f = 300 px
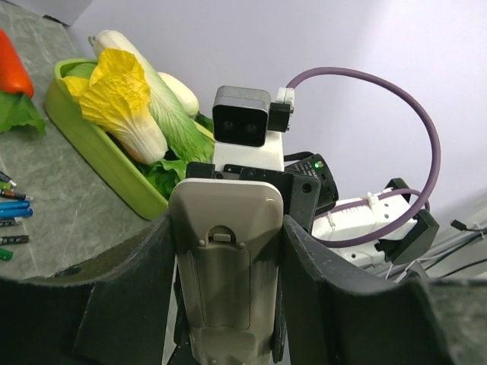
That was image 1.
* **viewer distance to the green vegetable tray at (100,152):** 50.9 cm.
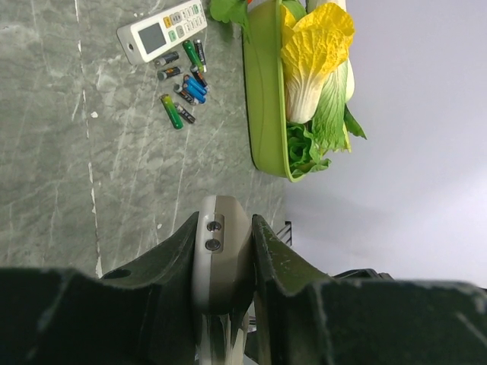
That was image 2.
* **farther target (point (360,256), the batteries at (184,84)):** Point (360,256).
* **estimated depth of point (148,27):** 29.4 cm.
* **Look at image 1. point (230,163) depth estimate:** 24.1 cm.
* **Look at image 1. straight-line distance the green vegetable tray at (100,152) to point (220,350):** 44.1 cm.
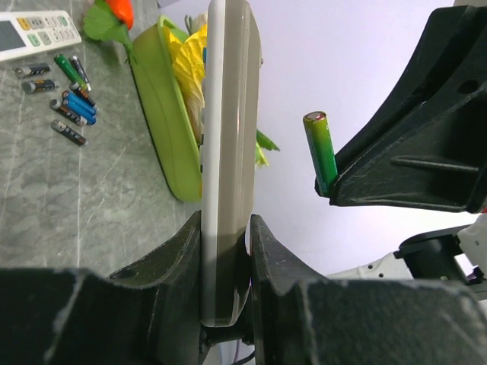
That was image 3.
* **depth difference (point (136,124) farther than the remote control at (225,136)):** 37.2 cm.
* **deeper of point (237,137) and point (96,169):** Point (96,169).
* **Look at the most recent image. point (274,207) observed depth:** 78.1 cm.
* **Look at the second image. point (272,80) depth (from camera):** 51.0 cm.
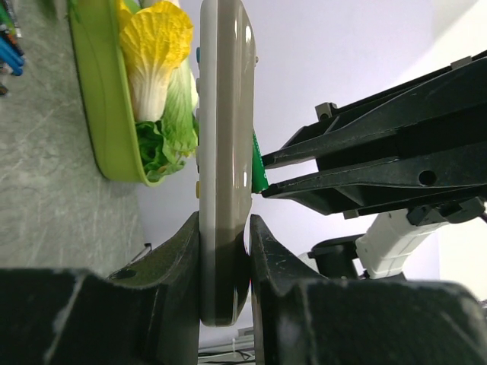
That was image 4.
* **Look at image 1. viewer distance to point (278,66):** 71.6 cm.
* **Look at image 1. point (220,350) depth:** 16.4 cm.
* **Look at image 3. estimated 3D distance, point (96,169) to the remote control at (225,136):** 29.2 cm.
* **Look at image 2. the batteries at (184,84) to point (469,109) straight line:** 64.2 cm.
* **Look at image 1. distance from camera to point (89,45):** 78.6 cm.
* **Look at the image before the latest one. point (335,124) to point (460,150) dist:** 63.1 cm.
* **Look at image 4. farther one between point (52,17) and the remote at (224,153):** Point (52,17).
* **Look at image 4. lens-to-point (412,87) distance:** 15.9 cm.
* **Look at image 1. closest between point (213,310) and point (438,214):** Point (213,310).
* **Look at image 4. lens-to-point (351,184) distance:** 14.1 cm.
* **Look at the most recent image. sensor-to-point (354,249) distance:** 49.2 cm.
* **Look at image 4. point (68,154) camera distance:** 41.1 cm.
